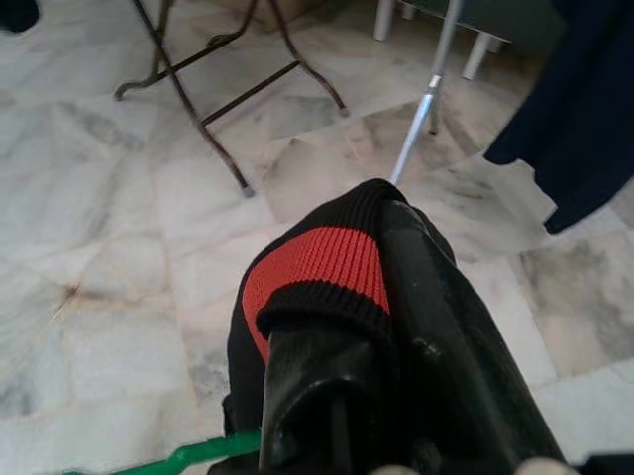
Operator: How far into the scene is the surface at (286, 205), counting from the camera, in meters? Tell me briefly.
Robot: From the viewpoint of this photo, the surface at (286, 205) is 1.046 m away.
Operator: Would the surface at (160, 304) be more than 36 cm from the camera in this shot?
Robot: yes
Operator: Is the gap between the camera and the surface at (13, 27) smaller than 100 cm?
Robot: yes
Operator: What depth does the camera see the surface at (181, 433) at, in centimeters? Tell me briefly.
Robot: The distance between the lens and the surface at (181, 433) is 74.7 cm.
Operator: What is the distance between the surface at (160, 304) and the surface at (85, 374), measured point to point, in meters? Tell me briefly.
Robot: distance from the surface at (160, 304) to the surface at (85, 374) is roughly 0.192 m
